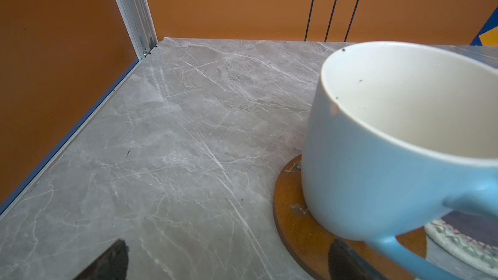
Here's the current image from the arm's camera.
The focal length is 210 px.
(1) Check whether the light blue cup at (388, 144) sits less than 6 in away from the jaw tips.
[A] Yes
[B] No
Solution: [A]
